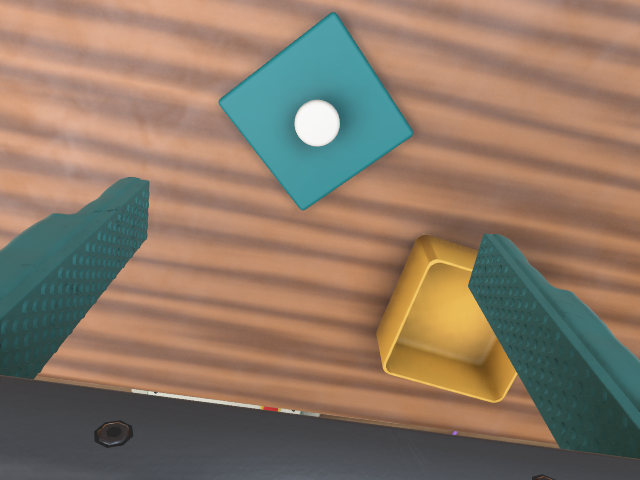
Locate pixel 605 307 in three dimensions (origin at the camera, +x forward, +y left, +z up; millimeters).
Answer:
(524, -281, -66)

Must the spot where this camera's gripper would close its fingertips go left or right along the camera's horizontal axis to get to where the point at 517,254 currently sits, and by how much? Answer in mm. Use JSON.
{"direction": "right", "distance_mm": 72}

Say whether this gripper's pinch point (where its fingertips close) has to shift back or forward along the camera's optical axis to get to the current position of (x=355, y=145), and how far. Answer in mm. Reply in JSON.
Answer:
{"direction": "forward", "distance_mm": 245}

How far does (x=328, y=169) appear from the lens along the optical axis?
1.512 ft

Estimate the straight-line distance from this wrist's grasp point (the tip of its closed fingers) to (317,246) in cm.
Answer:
28.9

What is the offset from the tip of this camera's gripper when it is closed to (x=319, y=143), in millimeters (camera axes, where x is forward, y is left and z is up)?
(216, -1, 75)

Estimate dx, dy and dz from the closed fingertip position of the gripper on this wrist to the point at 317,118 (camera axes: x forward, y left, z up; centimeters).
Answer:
(20.8, 0.0, 9.3)

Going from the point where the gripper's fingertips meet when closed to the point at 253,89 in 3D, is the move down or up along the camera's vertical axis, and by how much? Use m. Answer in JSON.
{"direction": "up", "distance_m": 0.121}

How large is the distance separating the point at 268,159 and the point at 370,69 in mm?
113

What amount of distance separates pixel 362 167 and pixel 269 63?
0.12 meters

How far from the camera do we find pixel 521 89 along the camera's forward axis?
1.458 feet

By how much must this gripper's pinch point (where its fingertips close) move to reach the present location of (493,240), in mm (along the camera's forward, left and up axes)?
(-8, -67, -2)

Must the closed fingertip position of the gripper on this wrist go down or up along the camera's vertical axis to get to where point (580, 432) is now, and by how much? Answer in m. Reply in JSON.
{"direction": "down", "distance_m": 0.047}

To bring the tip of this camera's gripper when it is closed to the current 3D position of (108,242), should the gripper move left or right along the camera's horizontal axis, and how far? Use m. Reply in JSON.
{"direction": "left", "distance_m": 0.063}

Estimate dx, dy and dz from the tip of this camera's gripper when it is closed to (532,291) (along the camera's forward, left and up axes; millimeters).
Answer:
(-46, -67, -18)

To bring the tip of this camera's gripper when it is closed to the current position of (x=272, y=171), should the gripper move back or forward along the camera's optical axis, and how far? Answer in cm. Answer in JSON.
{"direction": "forward", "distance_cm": 25.4}

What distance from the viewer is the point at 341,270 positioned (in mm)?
507

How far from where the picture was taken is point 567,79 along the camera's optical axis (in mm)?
442

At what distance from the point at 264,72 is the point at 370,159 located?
0.11 metres

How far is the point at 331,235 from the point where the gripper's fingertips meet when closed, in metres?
0.28
